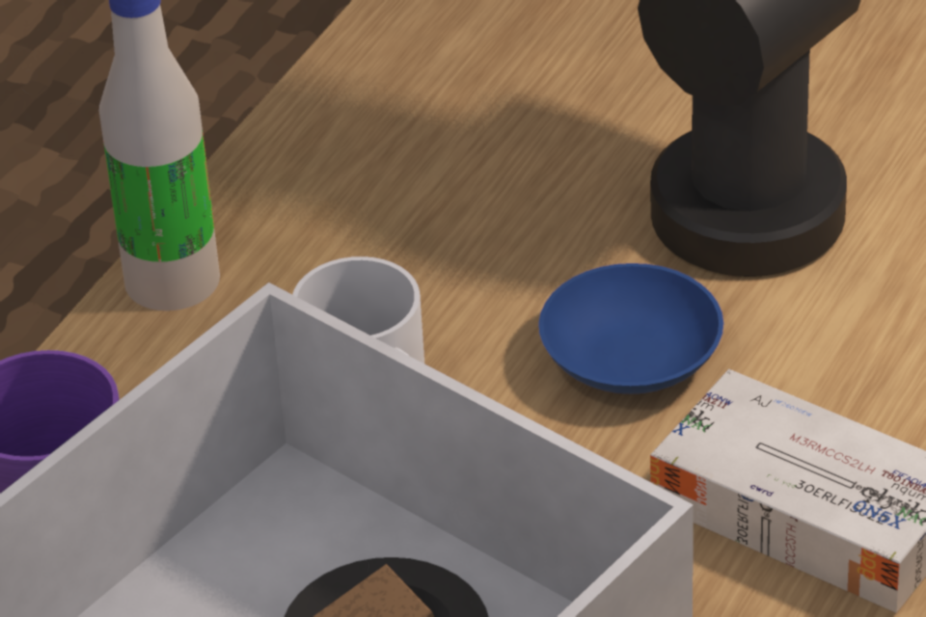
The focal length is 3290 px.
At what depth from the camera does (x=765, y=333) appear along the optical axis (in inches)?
79.04

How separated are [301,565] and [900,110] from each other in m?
0.554

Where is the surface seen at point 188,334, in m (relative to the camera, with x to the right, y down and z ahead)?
(-0.169, 0.016, 2.030)

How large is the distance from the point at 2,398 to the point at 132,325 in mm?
182

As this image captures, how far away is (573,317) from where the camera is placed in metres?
2.008

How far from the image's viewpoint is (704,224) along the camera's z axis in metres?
2.033

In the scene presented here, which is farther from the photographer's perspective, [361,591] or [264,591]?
[264,591]

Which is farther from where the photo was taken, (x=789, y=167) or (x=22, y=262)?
(x=22, y=262)

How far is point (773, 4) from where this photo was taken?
6.315ft

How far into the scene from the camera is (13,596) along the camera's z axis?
5.881 ft

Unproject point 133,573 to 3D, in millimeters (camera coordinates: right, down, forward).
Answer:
(-187, 151, 1873)

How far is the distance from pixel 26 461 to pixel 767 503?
1.349 ft

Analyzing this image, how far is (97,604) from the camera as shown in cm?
185.5

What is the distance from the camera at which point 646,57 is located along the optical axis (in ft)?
7.290

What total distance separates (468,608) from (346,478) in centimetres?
15.1

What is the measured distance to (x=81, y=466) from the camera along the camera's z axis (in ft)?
5.886

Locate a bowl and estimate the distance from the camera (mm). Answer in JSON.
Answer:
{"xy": [631, 327], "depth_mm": 2011}

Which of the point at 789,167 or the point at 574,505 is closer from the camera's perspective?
the point at 574,505
